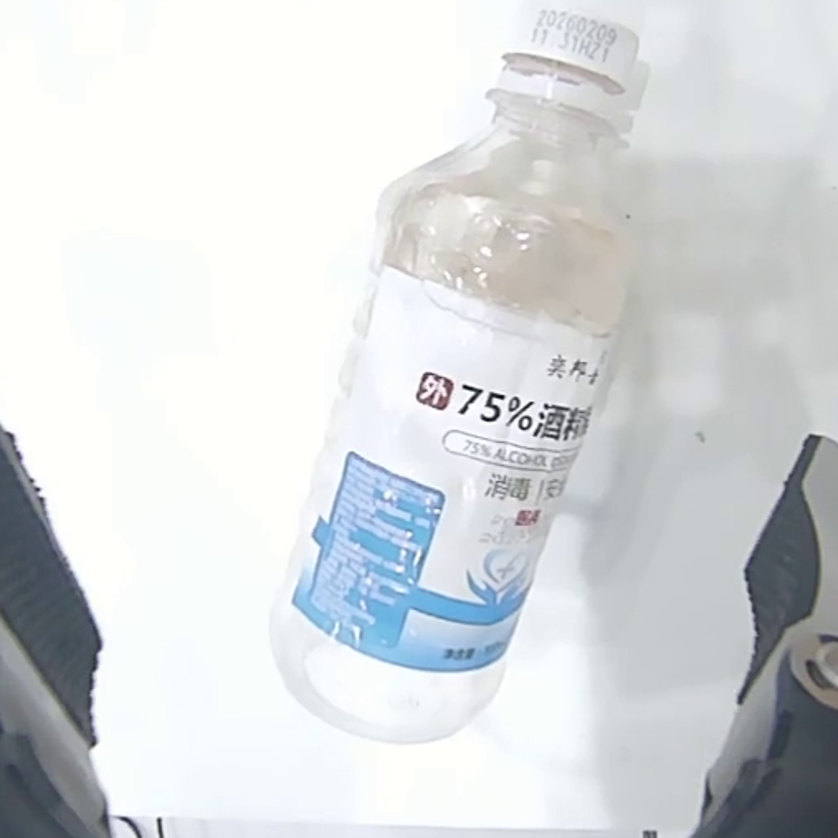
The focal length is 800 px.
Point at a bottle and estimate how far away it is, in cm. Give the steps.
Position in the image: (476, 364)
Opposite edges: (377, 738), (569, 11)
Size in the image = √((569 − 377)² + (738 − 11)²) = 752 px
True size ≈ 17.3 cm
Distance = focal length × true size ÷ size in the image = 800 × 17.3 ÷ 752 = 18.4 cm
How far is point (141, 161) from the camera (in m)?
0.23
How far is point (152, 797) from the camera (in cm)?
29.9
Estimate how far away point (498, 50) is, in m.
0.21
